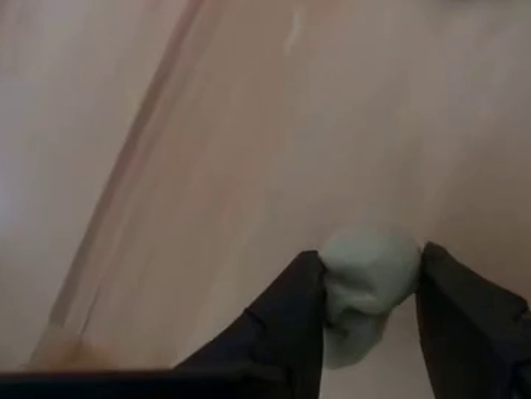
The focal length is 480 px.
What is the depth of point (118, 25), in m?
0.146
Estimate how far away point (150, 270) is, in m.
0.143
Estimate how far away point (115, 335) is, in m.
0.146
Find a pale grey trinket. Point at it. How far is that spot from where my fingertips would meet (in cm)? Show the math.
Where the fingertips would meet: pixel (377, 269), depth ≈ 11.0 cm
Pale grey trinket: pixel (365, 270), depth ≈ 9.8 cm
Forward = object depth - fingertip depth = 9.8 - 11.0 = -1.2 cm
Right of the fingertips ≈ -0.3 cm
Down from the fingertips ≈ -0.2 cm
Straight-line distance = sqrt(forward^2 + right^2 + down^2) = sqrt((-1.2)^2 + (-0.3)^2 + (-0.2)^2) = 1.3 cm
